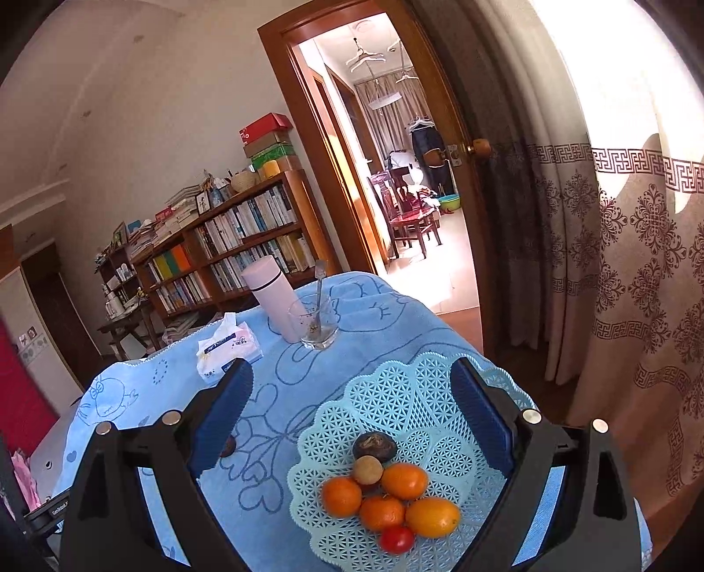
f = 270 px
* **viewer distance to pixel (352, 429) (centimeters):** 25.5
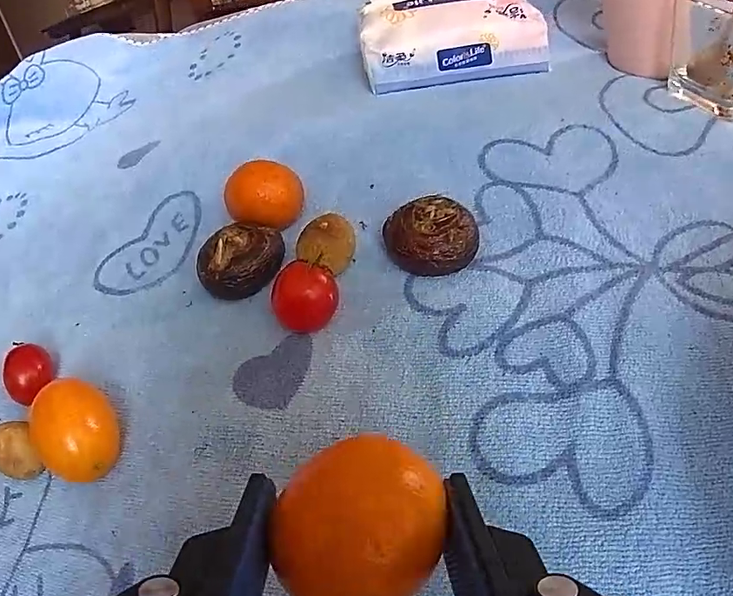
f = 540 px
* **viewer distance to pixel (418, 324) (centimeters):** 20.5
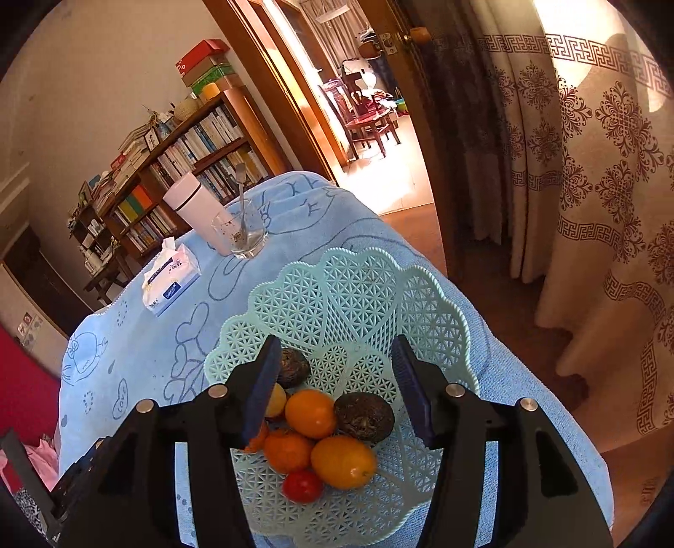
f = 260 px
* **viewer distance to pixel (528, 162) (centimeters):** 51.6
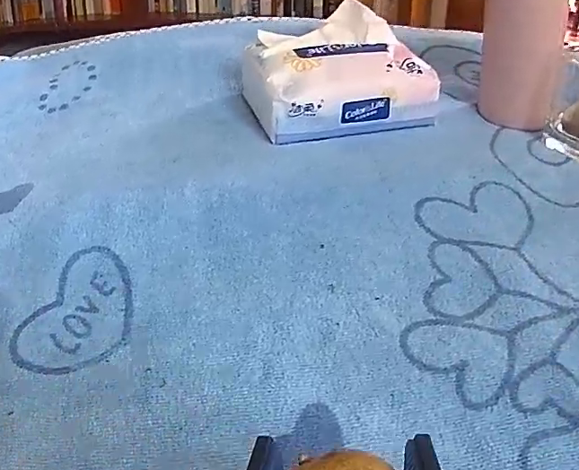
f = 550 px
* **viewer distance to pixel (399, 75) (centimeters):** 37.1
